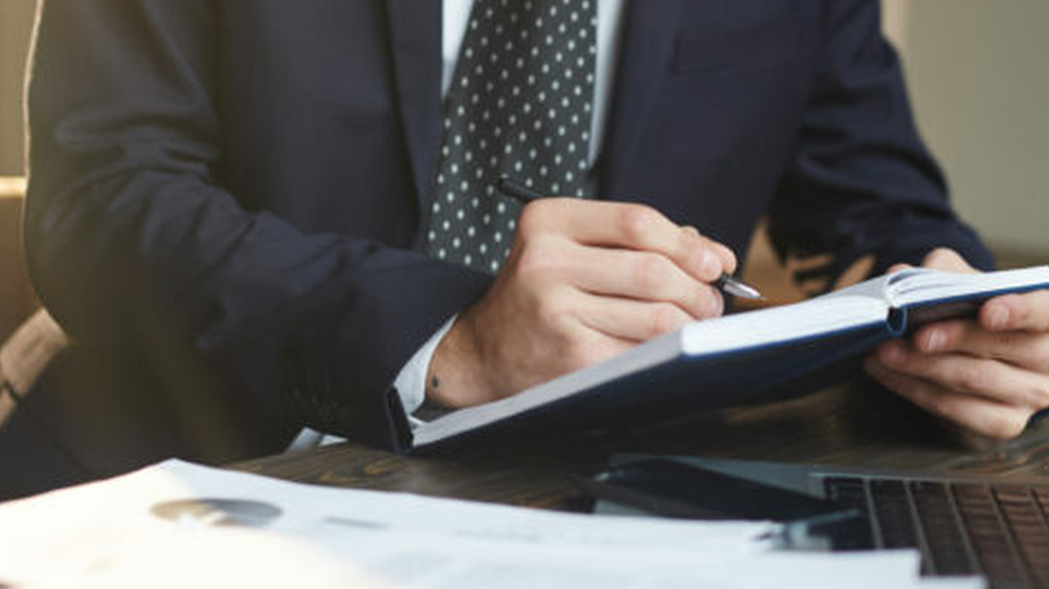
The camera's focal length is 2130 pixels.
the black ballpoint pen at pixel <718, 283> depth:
40.6in
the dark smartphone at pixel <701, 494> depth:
34.5in
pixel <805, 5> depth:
57.4in
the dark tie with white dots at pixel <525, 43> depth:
50.5in
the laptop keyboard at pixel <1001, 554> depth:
32.6in
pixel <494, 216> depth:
50.6in
